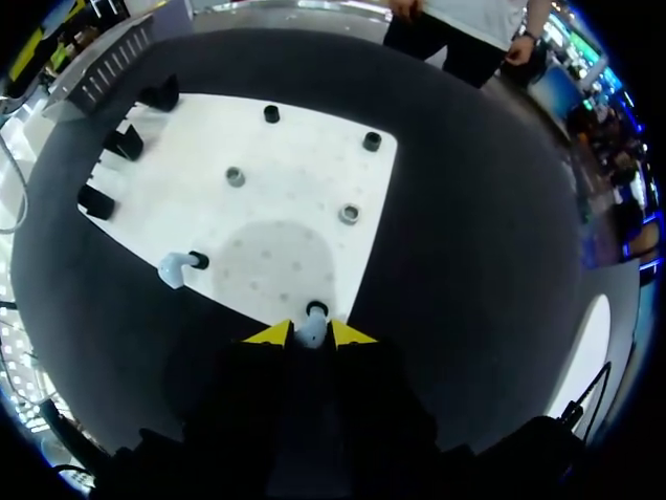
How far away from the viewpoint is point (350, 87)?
0.170 meters

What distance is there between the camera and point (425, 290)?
0.145 meters

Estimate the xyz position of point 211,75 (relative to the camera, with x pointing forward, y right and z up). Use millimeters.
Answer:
(159, -131, 192)

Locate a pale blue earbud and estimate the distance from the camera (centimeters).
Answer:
[310,331], 12.5 centimeters

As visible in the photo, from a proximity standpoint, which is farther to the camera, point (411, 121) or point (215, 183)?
point (411, 121)

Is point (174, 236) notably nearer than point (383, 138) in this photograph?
Yes

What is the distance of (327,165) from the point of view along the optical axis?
14.6 centimetres

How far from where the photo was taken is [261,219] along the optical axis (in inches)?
5.32

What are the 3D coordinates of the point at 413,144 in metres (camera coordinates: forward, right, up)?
(0.164, 0.069, 0.089)

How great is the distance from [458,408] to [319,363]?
13.4 centimetres

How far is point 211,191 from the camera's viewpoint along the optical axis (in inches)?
5.29

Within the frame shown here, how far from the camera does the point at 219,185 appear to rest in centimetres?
13.6

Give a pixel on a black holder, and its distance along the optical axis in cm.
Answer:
(317, 308), 12.6 cm

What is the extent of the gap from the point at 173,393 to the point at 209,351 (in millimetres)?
60

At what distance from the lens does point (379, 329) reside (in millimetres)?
137

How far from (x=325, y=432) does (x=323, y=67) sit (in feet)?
1.067

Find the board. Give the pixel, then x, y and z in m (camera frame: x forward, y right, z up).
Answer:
(303, 187), at (0.141, -0.019, 0.041)

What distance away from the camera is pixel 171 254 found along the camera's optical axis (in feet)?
0.315

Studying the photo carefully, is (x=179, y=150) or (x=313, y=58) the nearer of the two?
(x=179, y=150)

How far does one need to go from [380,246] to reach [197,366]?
0.153 metres
